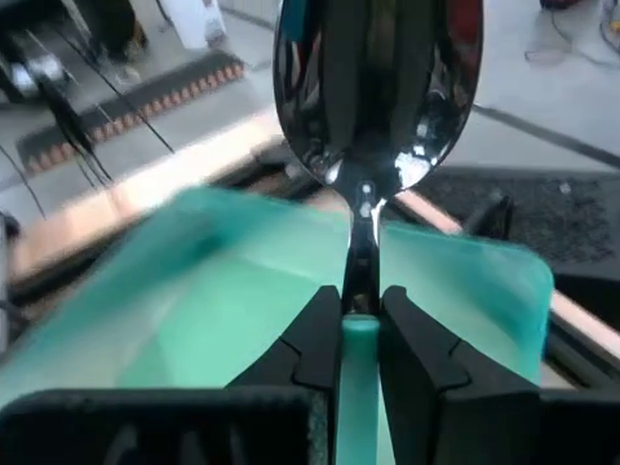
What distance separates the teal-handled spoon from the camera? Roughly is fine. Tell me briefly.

Roughly 11 cm from the viewpoint.

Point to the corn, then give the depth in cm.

I don't see any corn in this image.

